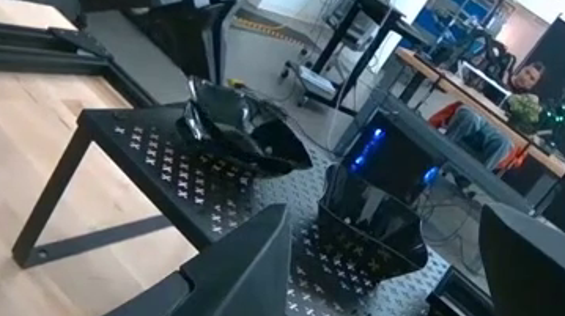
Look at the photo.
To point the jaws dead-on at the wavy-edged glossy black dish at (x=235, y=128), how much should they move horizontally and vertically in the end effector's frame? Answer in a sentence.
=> The sideways and vertical offset from the gripper's axis to the wavy-edged glossy black dish at (x=235, y=128) is 3.6 inches left and 2.8 inches down.
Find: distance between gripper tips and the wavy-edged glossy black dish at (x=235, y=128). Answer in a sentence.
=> The fingertips are 11.1 inches from the wavy-edged glossy black dish at (x=235, y=128).
